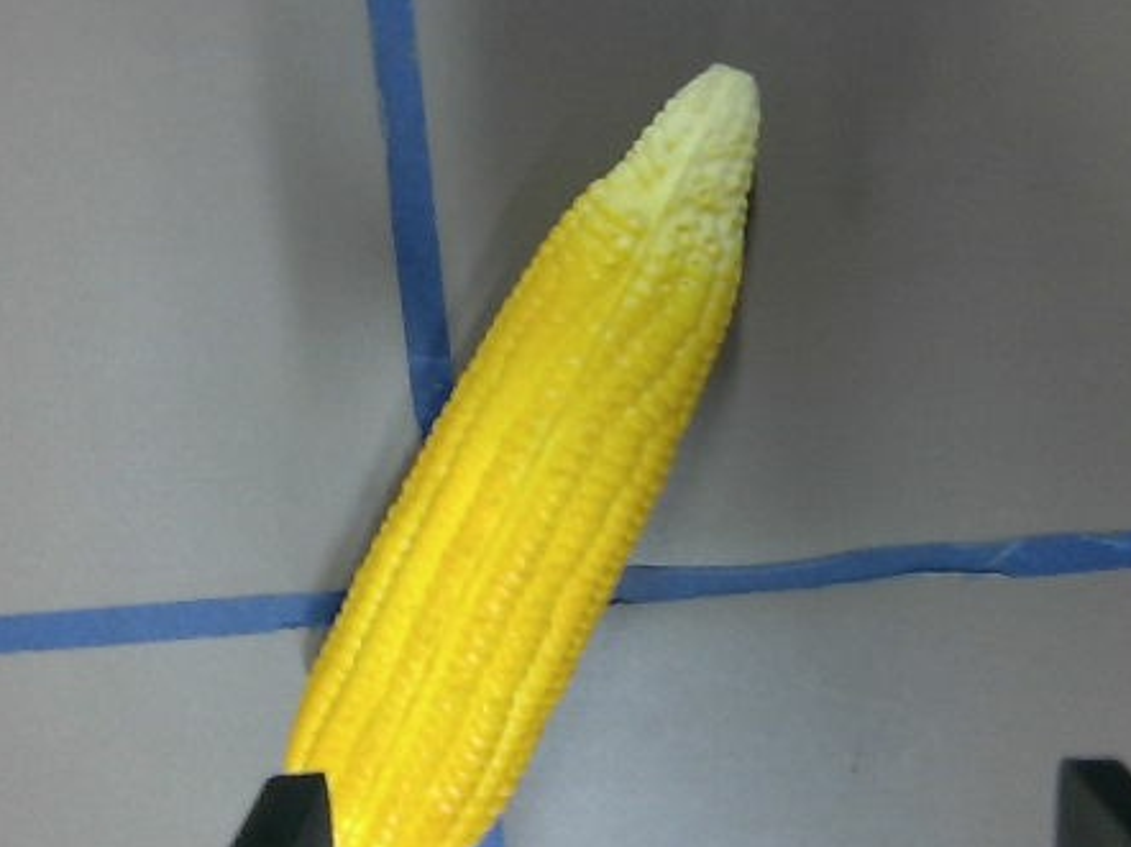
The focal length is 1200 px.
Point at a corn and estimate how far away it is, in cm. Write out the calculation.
Position in the image: (502, 543)
Endpoints: (436, 426), (640, 528)
Size in pixels = sqrt((640 - 436)^2 + (528 - 426)^2) = 228 px
Real size ≈ 4.9 cm
Depth = focal length * real size / size in pixels = 1200 * 4.9 / 228 = 25.8 cm
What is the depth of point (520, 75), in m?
0.27
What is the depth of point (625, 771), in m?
0.32
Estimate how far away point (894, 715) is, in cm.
31.7
